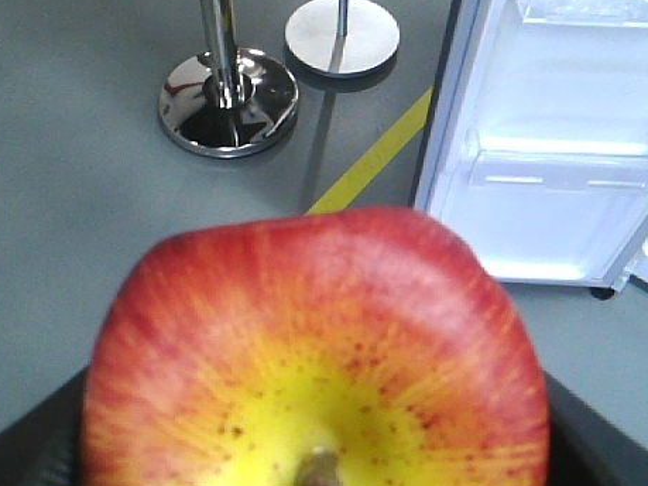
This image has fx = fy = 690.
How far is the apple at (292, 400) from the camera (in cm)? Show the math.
Actual size ≈ 6.1 cm
Opposite edges: (85, 400), (547, 400)
Size in the image = 547 - 85 = 462 px
Depth = focal length · actual size / size in the image = 690 · 6.1 / 462 = 9.1 cm
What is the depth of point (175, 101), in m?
1.54
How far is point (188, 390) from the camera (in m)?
0.09
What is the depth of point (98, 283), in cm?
132.2
